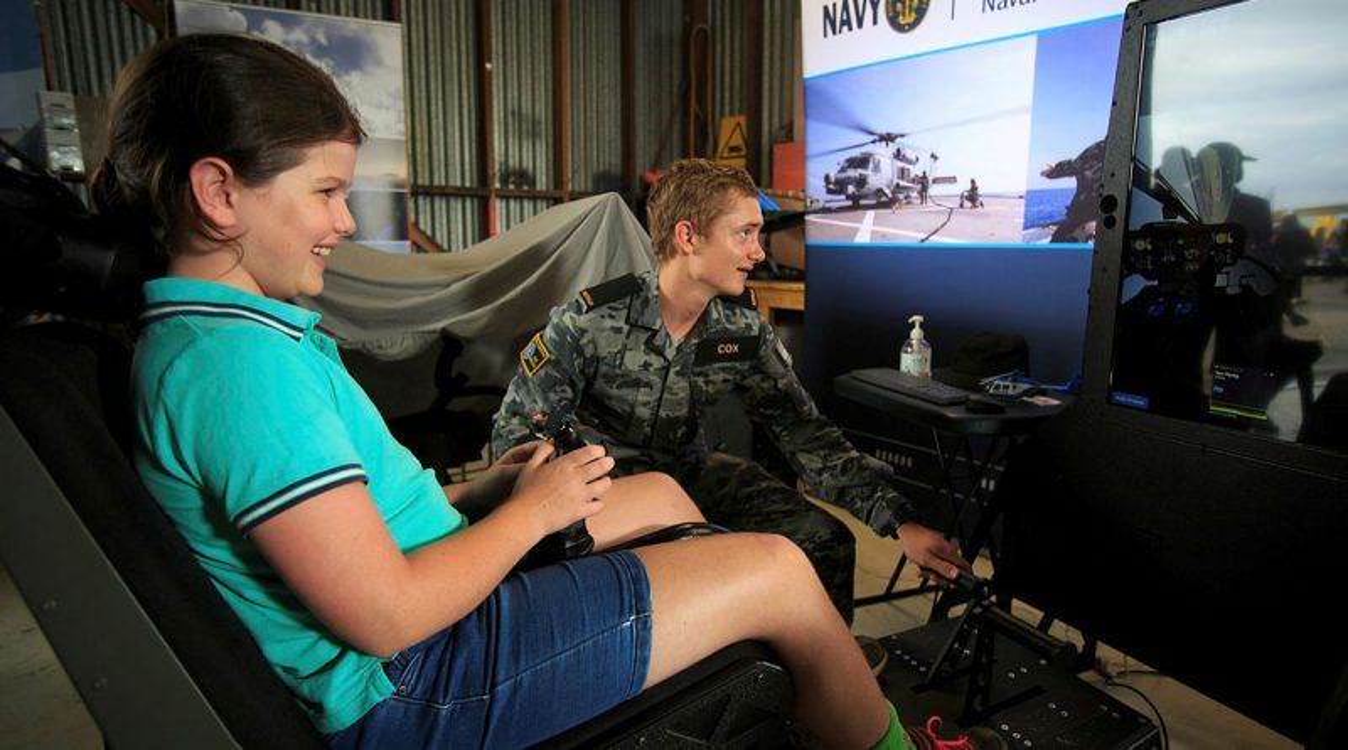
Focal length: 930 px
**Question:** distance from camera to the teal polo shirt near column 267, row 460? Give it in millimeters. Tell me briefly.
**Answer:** Close to 841 mm.

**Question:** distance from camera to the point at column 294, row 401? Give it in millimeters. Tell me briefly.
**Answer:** Close to 868 mm.

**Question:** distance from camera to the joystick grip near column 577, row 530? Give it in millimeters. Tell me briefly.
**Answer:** Close to 1177 mm.

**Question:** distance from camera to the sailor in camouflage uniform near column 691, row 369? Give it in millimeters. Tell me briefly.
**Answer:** Close to 1965 mm.

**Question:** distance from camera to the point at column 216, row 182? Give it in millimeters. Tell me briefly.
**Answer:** Close to 904 mm.

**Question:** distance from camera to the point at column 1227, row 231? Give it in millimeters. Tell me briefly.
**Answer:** Close to 1366 mm.

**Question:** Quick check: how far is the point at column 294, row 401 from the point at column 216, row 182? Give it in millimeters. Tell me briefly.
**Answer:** roughly 234 mm

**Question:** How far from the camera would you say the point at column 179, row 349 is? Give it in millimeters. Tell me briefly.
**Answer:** Depth: 869 mm.

